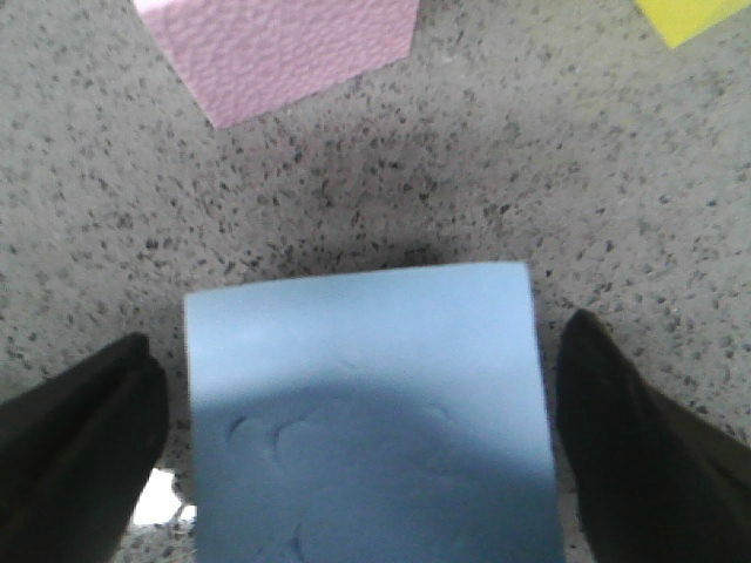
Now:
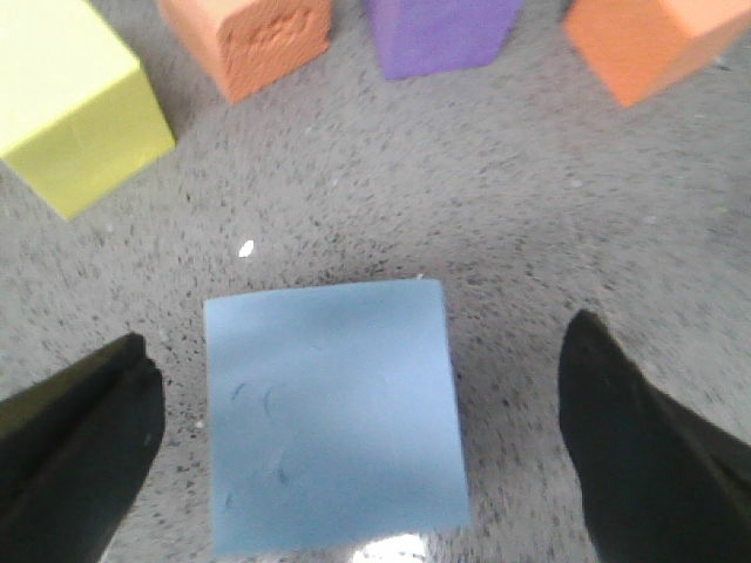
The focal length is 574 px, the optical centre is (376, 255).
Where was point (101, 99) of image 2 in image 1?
out of view
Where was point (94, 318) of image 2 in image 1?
[710, 205]
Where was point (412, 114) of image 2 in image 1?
out of view
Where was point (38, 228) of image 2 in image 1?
[631, 52]
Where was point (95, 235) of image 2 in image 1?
[712, 78]
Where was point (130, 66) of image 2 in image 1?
out of view
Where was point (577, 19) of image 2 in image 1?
out of view
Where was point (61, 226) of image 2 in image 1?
[664, 56]
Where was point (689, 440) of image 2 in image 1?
on the gripper
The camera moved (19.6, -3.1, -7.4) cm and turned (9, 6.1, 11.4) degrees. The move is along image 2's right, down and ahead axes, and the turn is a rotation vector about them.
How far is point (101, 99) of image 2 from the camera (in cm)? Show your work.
Same point in image 1: out of view, so can't triangulate
Estimated depth ≈ 21.6 cm
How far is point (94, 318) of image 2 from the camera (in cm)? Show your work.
Same point in image 1: (710, 205)
Lens distortion: small
Corrected for the turn = (710, 205) rotated by (-9, -6.1, -11.4) degrees = (624, 240)
Disparity in x = 624 - 94 = 530 px
Pixels from centre = 624 - 376 = 248 px
Depth = (focal length * move right - pixels from centre * move ahead) / disparity = (574 * 19.6 - 248 * (-7.4)) / 530 = (11250.4 - (-1835.2)) / 530 = 13085.6 / 530 = 24.7 cm
